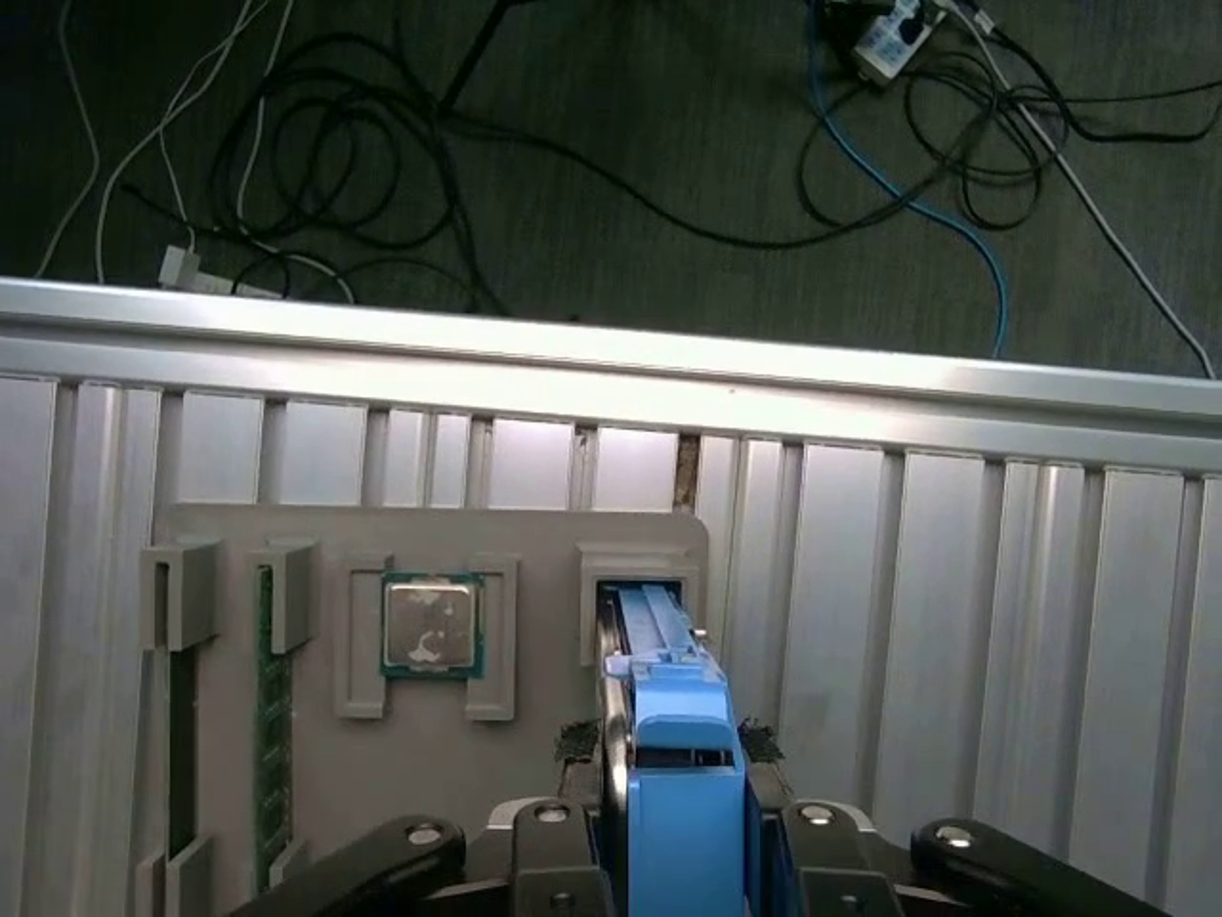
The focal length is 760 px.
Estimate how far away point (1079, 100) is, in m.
1.113
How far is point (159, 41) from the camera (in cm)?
111.8
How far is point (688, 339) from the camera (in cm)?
28.8
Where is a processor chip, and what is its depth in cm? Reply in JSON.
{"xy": [430, 612], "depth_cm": 26.9}
